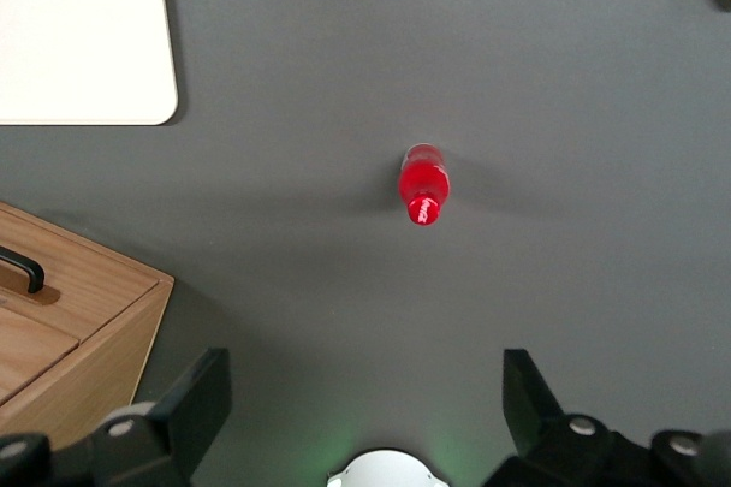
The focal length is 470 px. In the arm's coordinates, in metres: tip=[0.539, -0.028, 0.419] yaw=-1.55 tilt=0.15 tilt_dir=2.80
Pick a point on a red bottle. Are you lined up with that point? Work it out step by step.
Red bottle: at (423, 184)
Spot straight below the gripper: (402, 147)
Gap right in the image ≈ 0.025 m
Gap up in the image ≈ -0.011 m
Image right, in the arm's axes = (cos(yaw), sin(yaw)) = (cos(-1.55), sin(-1.55)) = (0.021, -1.000)
Image up, in the arm's axes = (-sin(yaw), cos(yaw)) = (1.000, 0.021)
Move = gap right * image right + gap up * image up = 0.025 * (0.021, -1.000) + (-0.011) * (1.000, 0.021) = (-0.010, -0.025) m
New position = tip + move = (0.539, -0.028) + (-0.010, -0.025) = (0.529, -0.053) m
Distance to move = sqrt((-0.010)^2 + (-0.025)^2) = 0.027 m
Lined up (within 0.02 m)? 0.027 >= 0.02, so no
